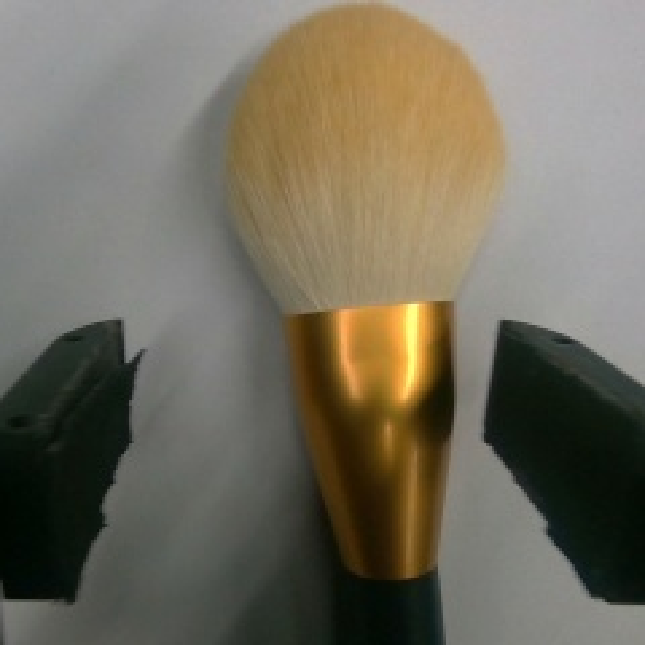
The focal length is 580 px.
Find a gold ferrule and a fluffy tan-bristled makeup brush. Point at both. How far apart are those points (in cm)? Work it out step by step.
Gold ferrule: at (369, 356), depth ≈ 9.5 cm
Fluffy tan-bristled makeup brush: at (366, 141), depth ≈ 8.8 cm
Difference in the image plane ≈ 3.3 cm
Depth difference = 9.5 − 8.8 = 0.7 cm
Straight-line distance = √(difference in the image plane² + depth difference²) = √(3.3² + 0.7²) = 3.4 cm
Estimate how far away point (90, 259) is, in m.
0.12
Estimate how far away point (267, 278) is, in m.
0.10
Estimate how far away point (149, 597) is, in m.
0.11
